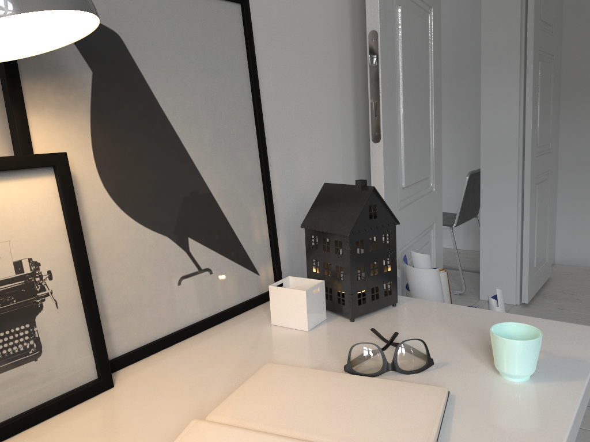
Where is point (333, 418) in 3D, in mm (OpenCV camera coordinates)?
(44, 228, 584)

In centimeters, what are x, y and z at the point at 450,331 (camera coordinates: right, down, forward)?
(26, 19, 85)

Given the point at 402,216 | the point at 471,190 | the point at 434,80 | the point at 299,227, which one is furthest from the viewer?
the point at 471,190

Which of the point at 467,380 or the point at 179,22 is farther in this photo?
the point at 179,22

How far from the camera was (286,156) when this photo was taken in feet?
4.01

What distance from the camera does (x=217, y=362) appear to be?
78 cm

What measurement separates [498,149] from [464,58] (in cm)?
154

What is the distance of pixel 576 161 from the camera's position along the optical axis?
12.4ft

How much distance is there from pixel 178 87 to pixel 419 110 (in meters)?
0.91

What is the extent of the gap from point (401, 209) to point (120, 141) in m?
0.87

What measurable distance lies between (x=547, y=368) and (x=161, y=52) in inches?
30.1

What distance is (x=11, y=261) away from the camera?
63 cm

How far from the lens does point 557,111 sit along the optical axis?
3.72m

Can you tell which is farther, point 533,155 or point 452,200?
point 452,200

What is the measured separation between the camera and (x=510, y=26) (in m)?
2.85

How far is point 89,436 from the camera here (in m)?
0.61

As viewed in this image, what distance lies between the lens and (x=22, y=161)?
65cm

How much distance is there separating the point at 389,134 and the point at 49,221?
0.89 meters

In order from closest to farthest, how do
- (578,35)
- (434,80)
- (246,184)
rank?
1. (246,184)
2. (434,80)
3. (578,35)

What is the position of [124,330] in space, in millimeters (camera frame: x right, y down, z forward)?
(-265, 173, 792)

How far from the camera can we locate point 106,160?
77 centimetres

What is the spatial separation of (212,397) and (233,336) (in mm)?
206
